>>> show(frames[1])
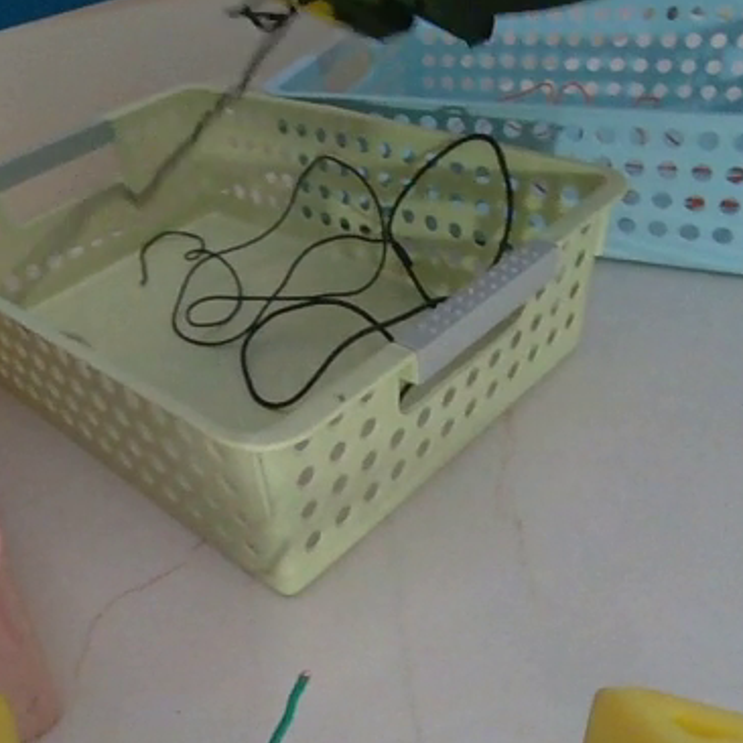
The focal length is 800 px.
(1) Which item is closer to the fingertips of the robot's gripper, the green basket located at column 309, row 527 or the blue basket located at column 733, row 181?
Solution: The green basket.
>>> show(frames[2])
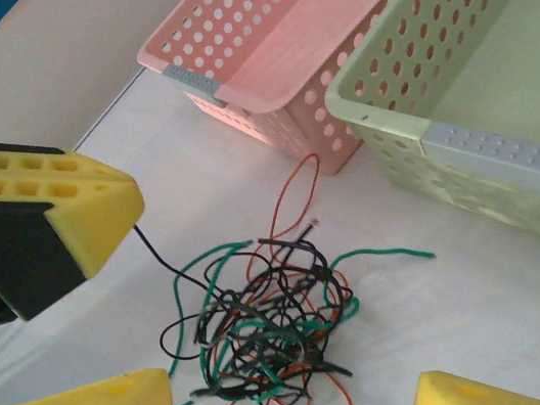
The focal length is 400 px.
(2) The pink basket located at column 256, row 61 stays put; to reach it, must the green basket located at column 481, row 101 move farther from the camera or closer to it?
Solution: Farther.
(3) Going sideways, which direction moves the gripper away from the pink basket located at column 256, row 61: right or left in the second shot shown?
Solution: Right.
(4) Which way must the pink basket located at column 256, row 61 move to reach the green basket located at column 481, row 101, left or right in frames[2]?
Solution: Right.
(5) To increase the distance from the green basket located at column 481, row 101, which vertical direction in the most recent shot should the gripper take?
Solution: Down.
